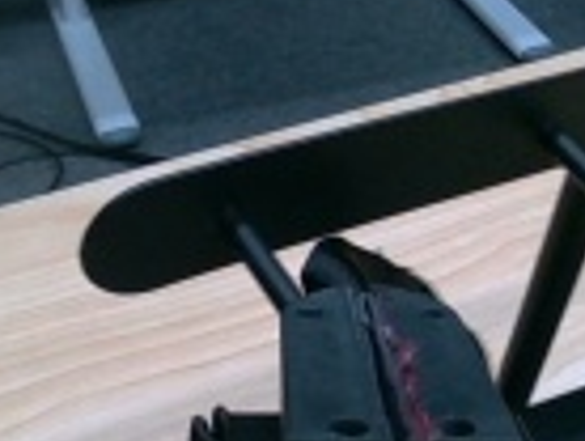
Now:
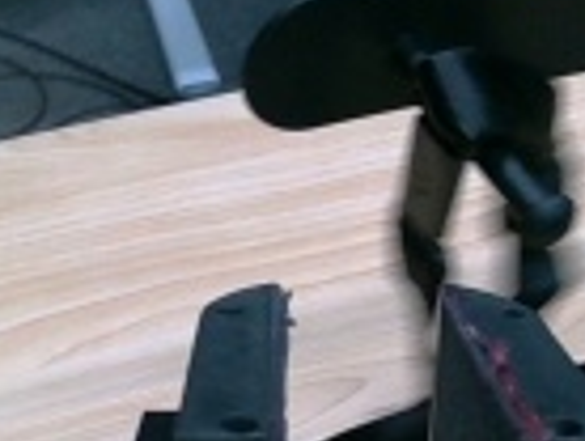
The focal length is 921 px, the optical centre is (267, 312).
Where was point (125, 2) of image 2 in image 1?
[41, 50]
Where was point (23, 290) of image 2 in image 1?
out of view
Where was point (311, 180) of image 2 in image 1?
hidden
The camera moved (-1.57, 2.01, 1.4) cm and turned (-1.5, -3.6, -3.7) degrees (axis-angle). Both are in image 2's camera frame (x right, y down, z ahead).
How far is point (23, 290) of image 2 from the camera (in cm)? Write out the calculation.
Match in image 1: out of view, so can't triangulate
Depth ≈ 35.5 cm
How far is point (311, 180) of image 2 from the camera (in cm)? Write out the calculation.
Match in image 1: hidden, so can't triangulate
Depth ≈ 39.5 cm
